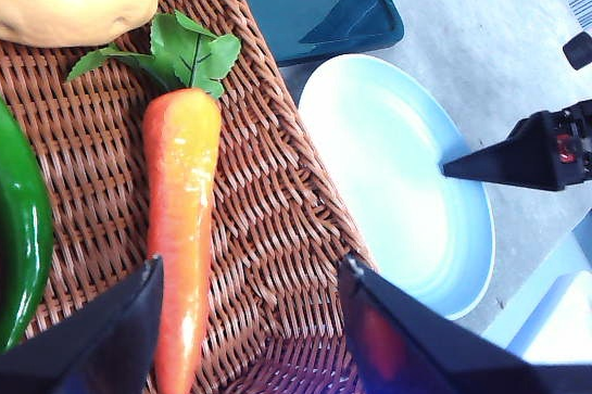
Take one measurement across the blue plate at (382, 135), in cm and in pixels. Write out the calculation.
Actual span ≈ 20.7 cm
Edge pixels: (344, 55), (474, 305)
Span in pixels = √((474 - 344)² + (305 - 55)²) = 282 px
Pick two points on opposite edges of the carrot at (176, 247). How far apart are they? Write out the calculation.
Actual span ≈ 2.8 cm
Edge pixels: (148, 247), (210, 247)
Span in pixels = 210 - 148 = 62 px
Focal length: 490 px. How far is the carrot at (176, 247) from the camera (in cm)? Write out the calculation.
Depth = focal length · actual span / span in pixels = 490 · 2.8 / 62 = 22.1 cm
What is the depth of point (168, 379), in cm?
5.5
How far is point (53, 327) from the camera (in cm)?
8.0
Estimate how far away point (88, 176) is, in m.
0.24
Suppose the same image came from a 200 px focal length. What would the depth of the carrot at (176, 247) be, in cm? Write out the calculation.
Depth = focal length · actual span / span in pixels = 200 · 2.8 / 62 = 9.0 cm
